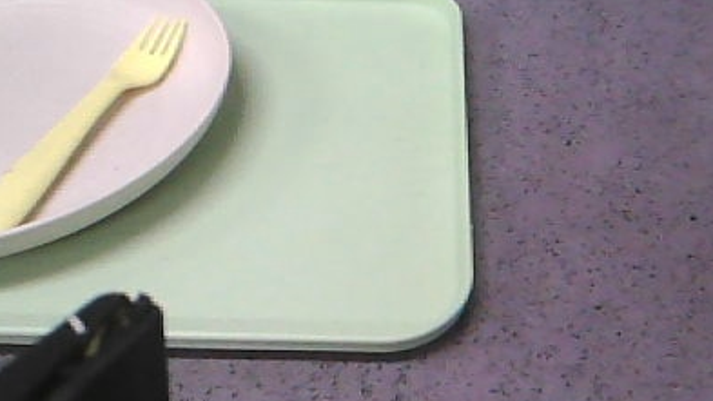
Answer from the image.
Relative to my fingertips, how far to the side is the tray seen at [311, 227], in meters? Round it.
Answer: left by 0.05 m
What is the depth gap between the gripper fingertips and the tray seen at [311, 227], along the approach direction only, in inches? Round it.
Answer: about 9 in
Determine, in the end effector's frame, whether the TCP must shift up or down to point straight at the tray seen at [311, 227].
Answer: down
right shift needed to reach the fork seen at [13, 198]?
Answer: no
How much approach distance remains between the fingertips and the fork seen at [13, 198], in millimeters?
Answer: about 248 mm
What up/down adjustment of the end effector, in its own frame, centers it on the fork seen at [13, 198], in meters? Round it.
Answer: down by 0.10 m
